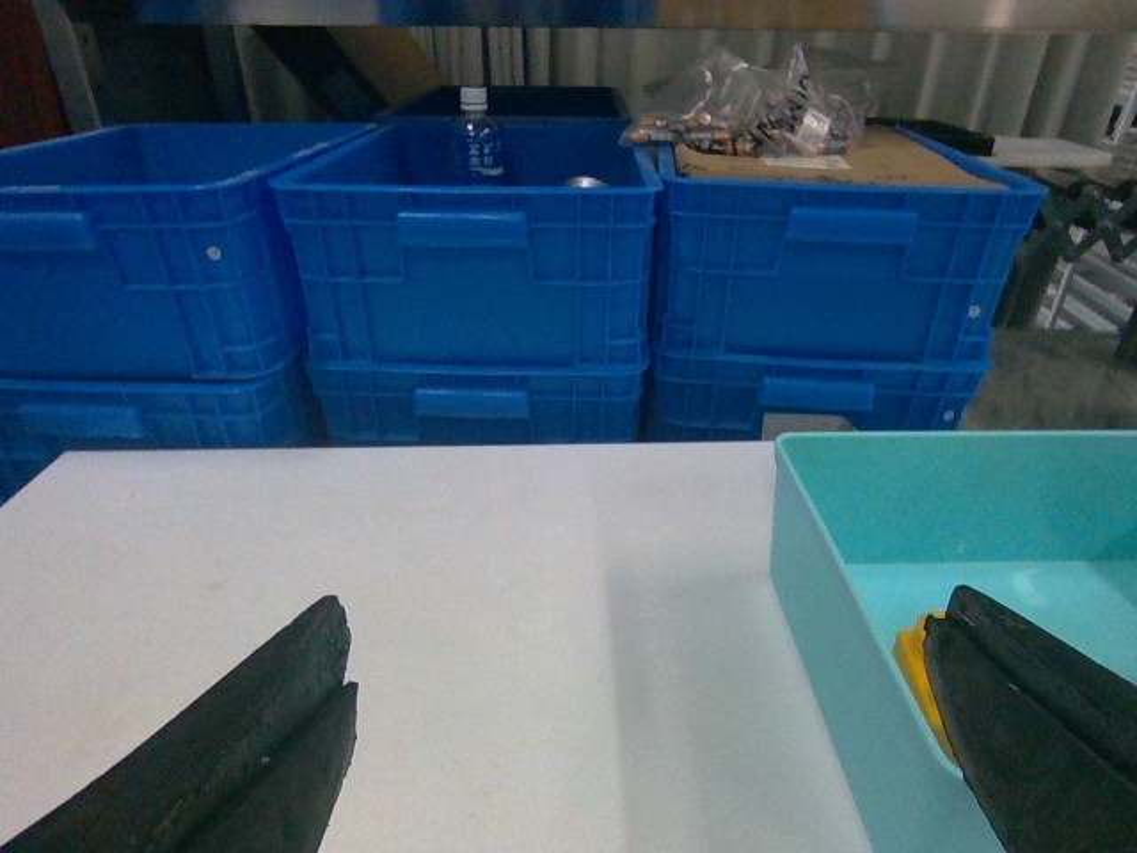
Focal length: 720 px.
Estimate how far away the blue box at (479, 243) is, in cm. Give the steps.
Actual size ≈ 29.3 cm
Opposite edges: (293, 241), (650, 245)
Size in the image = √((650 − 293)² + (245 − 241)²) = 357 px
Depth = focal length × actual size ÷ size in the image = 720 × 29.3 ÷ 357 = 59.1 cm
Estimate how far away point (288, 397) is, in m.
0.65
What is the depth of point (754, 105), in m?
0.78
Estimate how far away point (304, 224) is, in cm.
57.9
